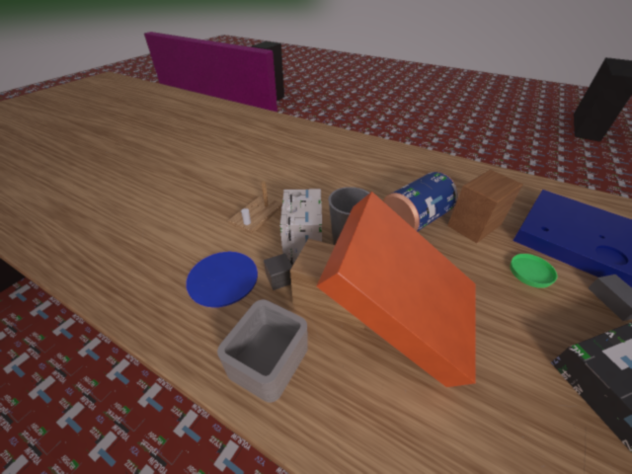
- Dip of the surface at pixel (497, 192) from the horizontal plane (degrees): 0 degrees
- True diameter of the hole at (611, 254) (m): 0.039 m
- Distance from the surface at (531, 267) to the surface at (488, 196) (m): 0.125 m
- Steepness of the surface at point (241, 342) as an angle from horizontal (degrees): 90 degrees
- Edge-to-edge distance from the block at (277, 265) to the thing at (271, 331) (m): 0.049 m
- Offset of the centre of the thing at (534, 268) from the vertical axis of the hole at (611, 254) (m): 0.111 m
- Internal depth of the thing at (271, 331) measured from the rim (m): 0.042 m
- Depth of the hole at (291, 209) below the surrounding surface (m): 0.006 m
